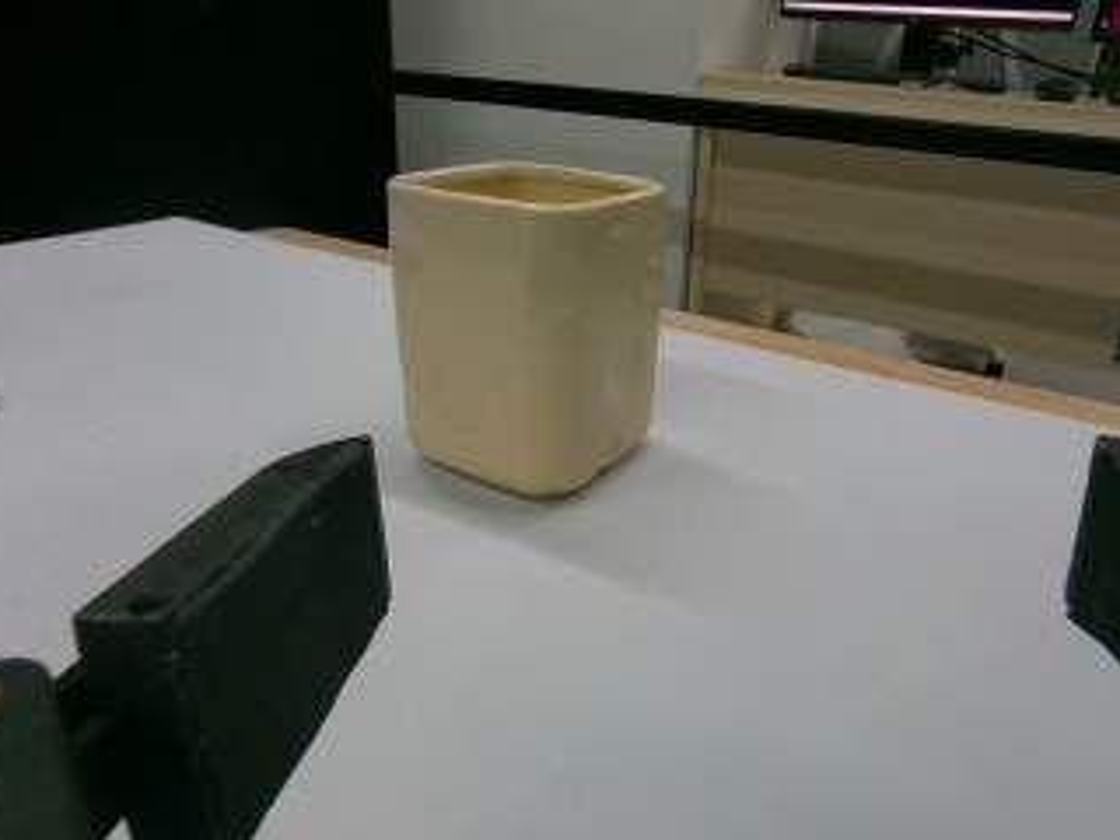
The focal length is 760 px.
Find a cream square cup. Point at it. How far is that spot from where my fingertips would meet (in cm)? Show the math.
Where the fingertips would meet: pixel (720, 463), depth ≈ 11.2 cm
Cream square cup: pixel (523, 239), depth ≈ 23.5 cm
Forward = object depth − fingertip depth = 23.5 − 11.2 = 12.3 cm
Right of the fingertips ≈ -5.1 cm
Down from the fingertips ≈ -6.2 cm
Total distance = √(forward² + right² + down²) = √(12.3² + (-5.1)² + (-6.2)²) = 14.7 cm
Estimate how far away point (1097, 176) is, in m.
1.190
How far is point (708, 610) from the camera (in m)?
0.234
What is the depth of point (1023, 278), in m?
1.300
